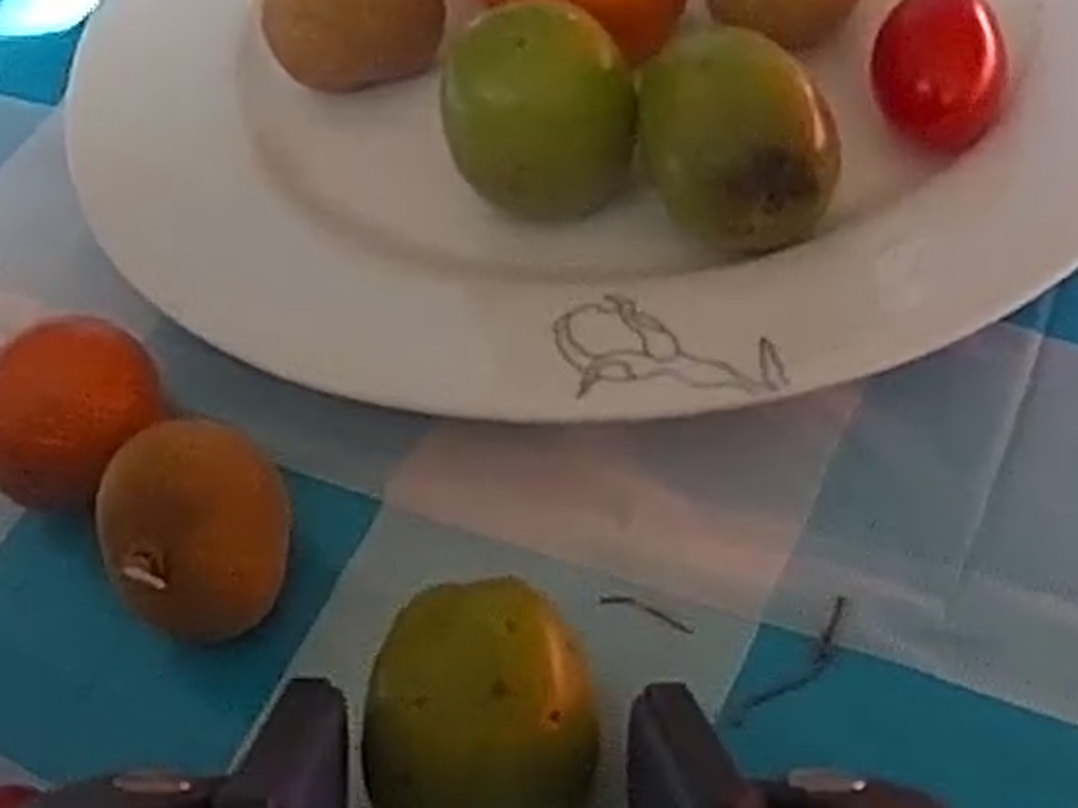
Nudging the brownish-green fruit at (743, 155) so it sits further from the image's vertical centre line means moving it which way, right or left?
right

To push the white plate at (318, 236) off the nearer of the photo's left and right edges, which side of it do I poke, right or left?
right

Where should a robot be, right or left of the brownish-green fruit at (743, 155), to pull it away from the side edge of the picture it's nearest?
left

